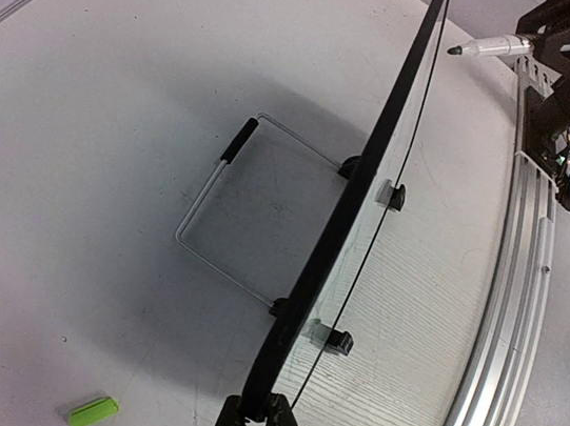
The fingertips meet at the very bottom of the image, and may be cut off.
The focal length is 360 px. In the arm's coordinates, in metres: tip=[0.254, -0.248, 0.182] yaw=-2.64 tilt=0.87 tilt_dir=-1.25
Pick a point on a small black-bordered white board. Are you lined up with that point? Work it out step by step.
Small black-bordered white board: at (374, 153)
Spot straight below the gripper: (213, 384)
Offset right in the image ≈ 0.026 m
Offset up in the image ≈ 0.066 m
Image right, in the arm's axes = (cos(yaw), sin(yaw)) = (cos(-2.64), sin(-2.64)) = (-0.877, -0.481)
Image up, in the arm's axes = (-sin(yaw), cos(yaw)) = (0.481, -0.877)
Move = offset right × image right + offset up × image up = 0.026 × (-0.877, -0.481) + 0.066 × (0.481, -0.877) = (0.009, -0.070) m
Goal = tip + move = (0.254, -0.248) + (0.009, -0.070) = (0.263, -0.318) m
Length of the move = √(0.009² + (-0.070)²) = 0.071 m
Lined up (within 0.02 m)? 0.071 ≥ 0.02, so no
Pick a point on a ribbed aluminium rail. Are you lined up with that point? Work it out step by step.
Ribbed aluminium rail: at (516, 295)
Spot straight below the gripper: (213, 384)
Offset right in the image ≈ 0.342 m
Offset up in the image ≈ 0.069 m
Image right, in the arm's axes = (cos(yaw), sin(yaw)) = (cos(-2.64), sin(-2.64)) = (-0.877, -0.481)
Image up, in the arm's axes = (-sin(yaw), cos(yaw)) = (0.481, -0.877)
Move = offset right × image right + offset up × image up = 0.342 × (-0.877, -0.481) + 0.069 × (0.481, -0.877) = (-0.267, -0.225) m
Goal = tip + move = (0.254, -0.248) + (-0.267, -0.225) = (-0.013, -0.473) m
Length of the move = √((-0.267)² + (-0.225)²) = 0.349 m
Lined up (within 0.02 m)? 0.349 ≥ 0.02, so no
